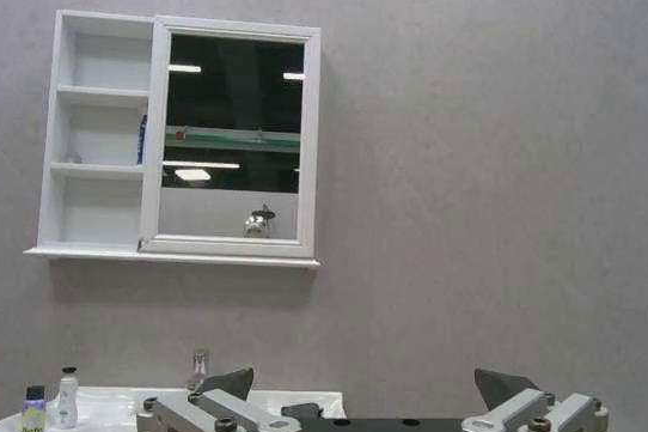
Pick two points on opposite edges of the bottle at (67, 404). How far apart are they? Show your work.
True span ≈ 14.1 cm
Opposite edges: (67, 367), (67, 427)
Span in the image = 427 − 367 = 60 px
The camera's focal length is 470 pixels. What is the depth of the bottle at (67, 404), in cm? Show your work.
Depth = focal length × true span ÷ span in the image = 470 × 14.1 ÷ 60 = 110.5 cm
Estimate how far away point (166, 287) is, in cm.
133.4
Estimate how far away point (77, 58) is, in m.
1.335
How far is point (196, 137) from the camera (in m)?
1.284
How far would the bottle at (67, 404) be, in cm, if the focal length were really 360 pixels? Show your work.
Depth = focal length × true span ÷ span in the image = 360 × 14.1 ÷ 60 = 84.6 cm
